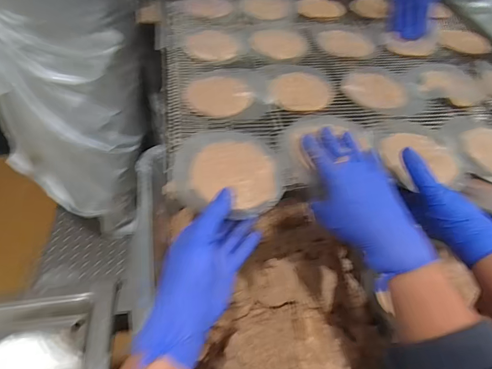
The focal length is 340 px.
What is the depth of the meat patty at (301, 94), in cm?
49.0
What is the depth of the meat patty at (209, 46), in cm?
55.5
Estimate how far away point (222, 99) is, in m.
0.46
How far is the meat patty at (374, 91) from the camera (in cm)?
51.0
